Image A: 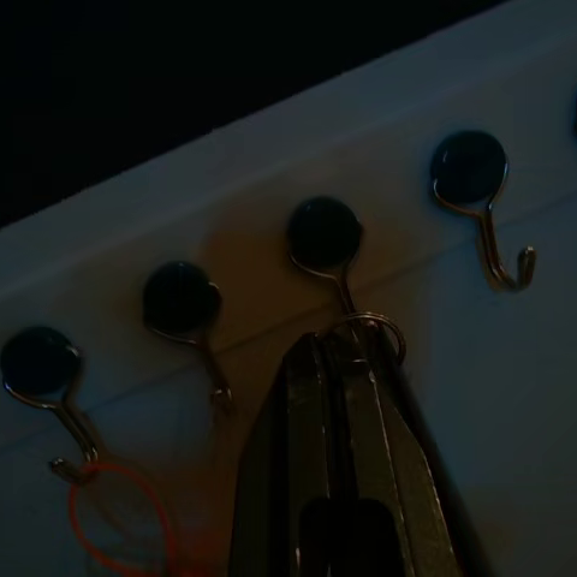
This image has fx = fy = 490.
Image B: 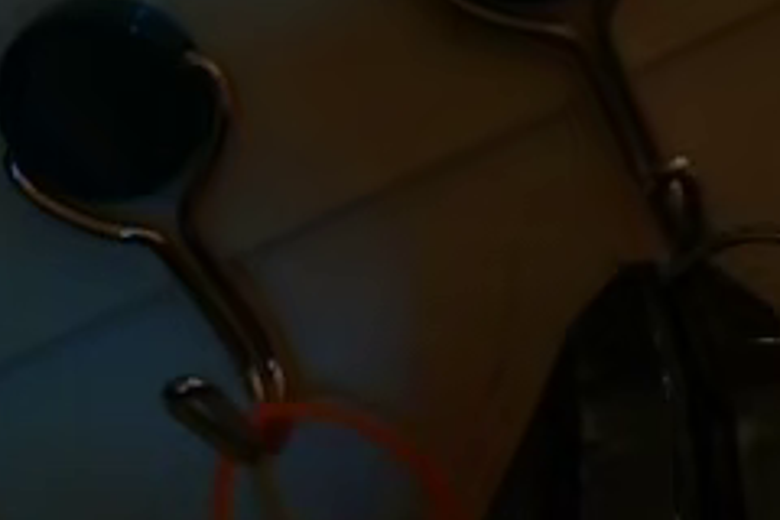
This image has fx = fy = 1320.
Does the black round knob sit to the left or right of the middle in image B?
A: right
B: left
B
